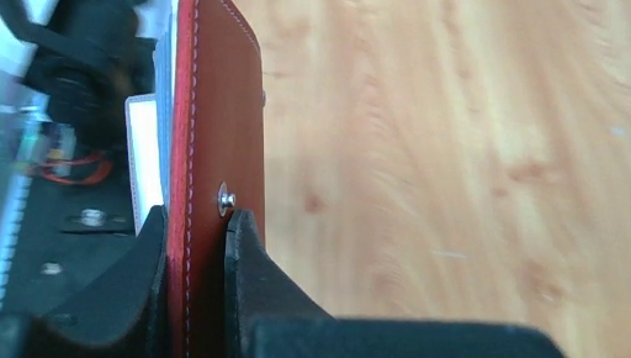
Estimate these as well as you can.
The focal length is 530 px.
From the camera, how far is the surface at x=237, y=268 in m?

0.099 metres.

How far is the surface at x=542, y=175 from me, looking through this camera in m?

0.439 metres.

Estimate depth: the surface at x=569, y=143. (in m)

0.452 metres.

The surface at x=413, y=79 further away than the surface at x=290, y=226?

Yes.

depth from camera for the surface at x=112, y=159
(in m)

0.430 metres.

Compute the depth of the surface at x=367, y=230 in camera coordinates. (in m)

0.417 metres.

